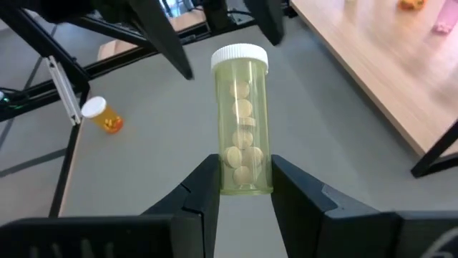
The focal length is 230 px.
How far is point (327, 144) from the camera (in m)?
0.330
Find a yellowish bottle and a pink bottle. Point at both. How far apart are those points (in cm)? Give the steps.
Yellowish bottle: at (239, 60), depth: about 9.9 cm
Pink bottle: at (444, 17), depth: about 32.1 cm
Gap in the image plane: about 32.1 cm
Depth gap = 32.1 - 9.9 = 22.2 cm
Distance = sqrt(gap in the image plane^2 + depth gap^2) = sqrt(32.1^2 + 22.2^2) = 39.0 cm
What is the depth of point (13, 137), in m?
0.555
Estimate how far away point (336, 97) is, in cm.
36.9
